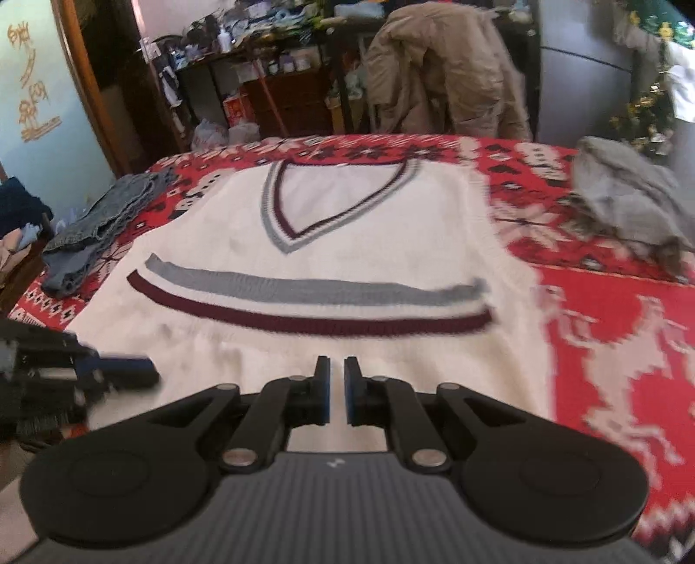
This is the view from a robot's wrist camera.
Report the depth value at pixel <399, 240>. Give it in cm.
27 cm
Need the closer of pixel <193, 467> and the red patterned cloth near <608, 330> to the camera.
Pixel <193, 467>
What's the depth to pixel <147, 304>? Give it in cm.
27 cm
